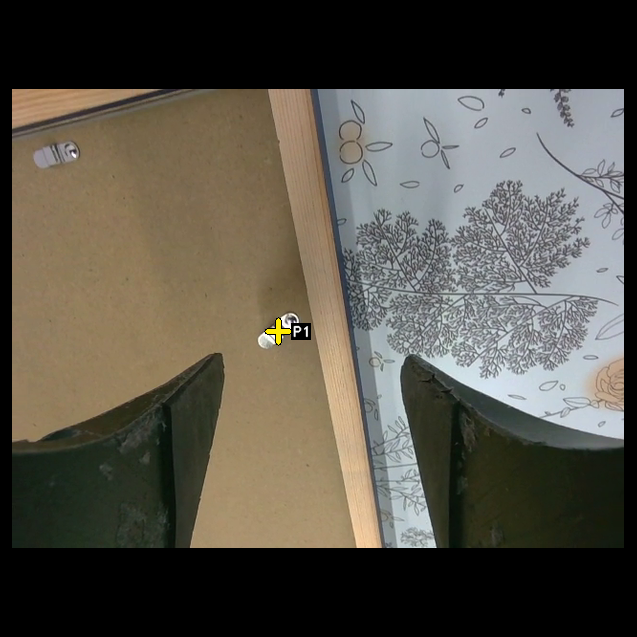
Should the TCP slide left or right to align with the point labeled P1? The answer is left.
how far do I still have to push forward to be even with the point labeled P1 That'd be 3.0 cm.
